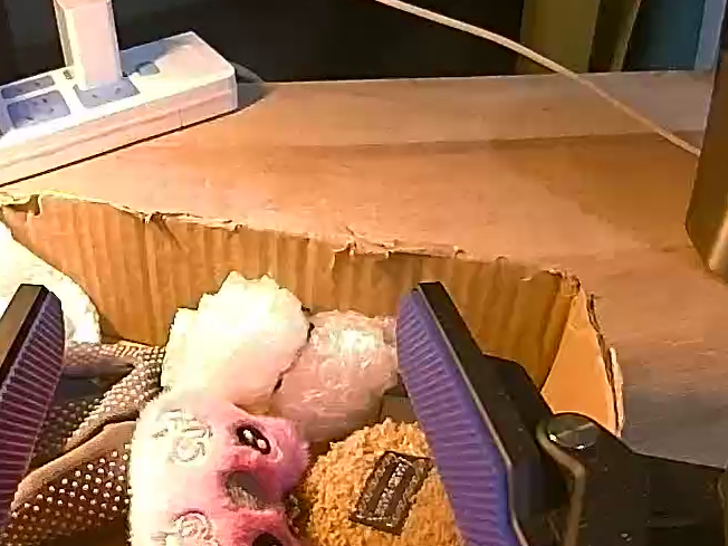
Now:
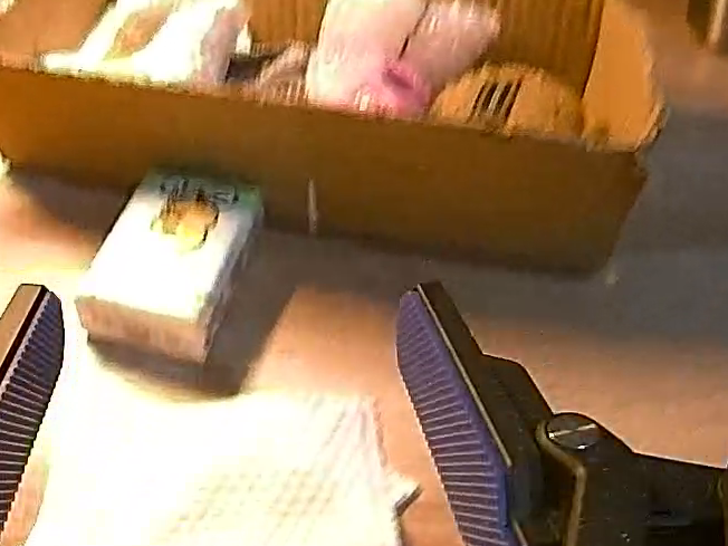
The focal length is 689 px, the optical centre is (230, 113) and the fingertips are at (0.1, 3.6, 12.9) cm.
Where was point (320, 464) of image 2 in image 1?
out of view
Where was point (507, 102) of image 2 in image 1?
[407, 496]
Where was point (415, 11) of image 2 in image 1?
[291, 346]
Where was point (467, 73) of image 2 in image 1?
[360, 429]
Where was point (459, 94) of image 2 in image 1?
[344, 469]
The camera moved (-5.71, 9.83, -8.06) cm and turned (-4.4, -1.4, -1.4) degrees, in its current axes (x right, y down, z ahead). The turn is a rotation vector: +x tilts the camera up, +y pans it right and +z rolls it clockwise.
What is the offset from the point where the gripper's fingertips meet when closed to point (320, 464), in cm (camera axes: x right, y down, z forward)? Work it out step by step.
In image 1: out of view, so can't triangulate
Estimated depth ≈ 17.8 cm
Right of the camera ≈ 2.6 cm
Down from the camera ≈ 10.0 cm
Offset = (right, down, depth) - fingertips = (2.6, 10.0, 17.8) - (0.1, 3.6, 12.9) = (2.5, 6.4, 4.9) cm
Between the fingers? no
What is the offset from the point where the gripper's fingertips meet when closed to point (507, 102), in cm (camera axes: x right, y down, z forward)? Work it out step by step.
In image 1: (407, 496)
Lens distortion: too large to triangulate
Estimated depth ≈ 24.9 cm
Right of the camera ≈ 10.6 cm
Down from the camera ≈ -0.4 cm
Offset = (right, down, depth) - fingertips = (10.6, -0.4, 24.9) - (0.1, 3.6, 12.9) = (10.5, -4.0, 12.0) cm
Between the fingers? no
